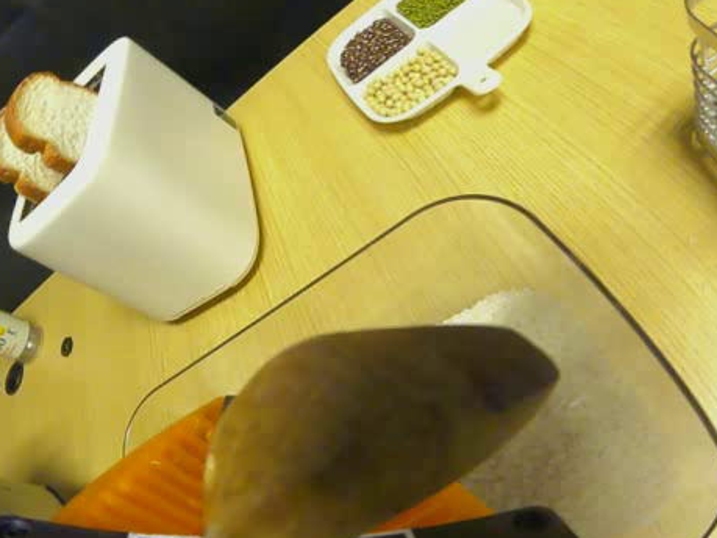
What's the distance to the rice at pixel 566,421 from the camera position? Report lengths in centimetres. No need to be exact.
Approx. 22 cm.

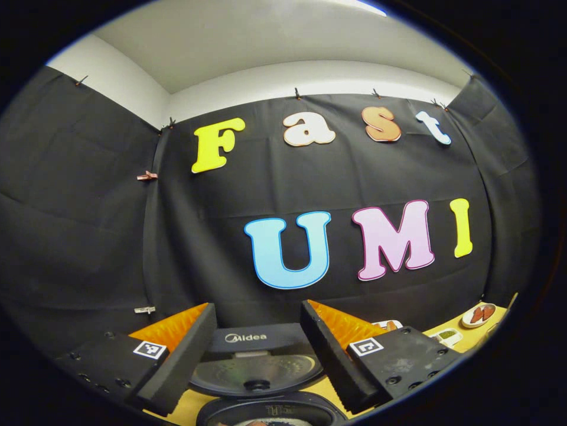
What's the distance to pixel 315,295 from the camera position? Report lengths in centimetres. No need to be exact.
Approx. 62 cm.

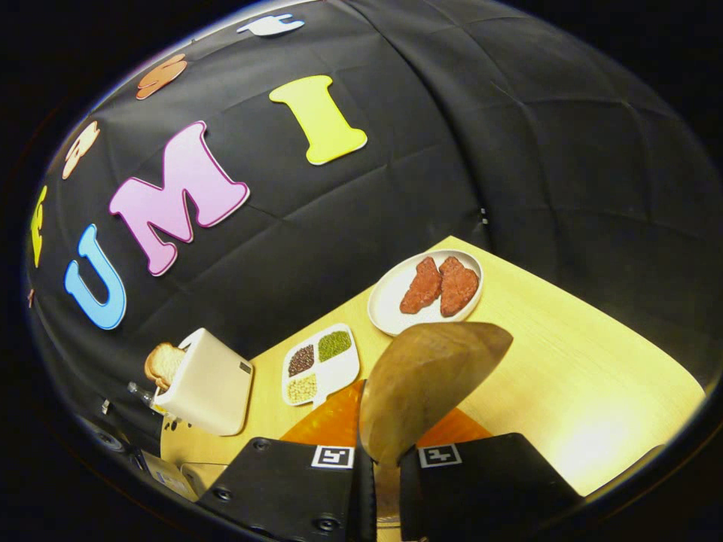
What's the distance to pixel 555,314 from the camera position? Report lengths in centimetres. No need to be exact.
Approx. 23 cm.

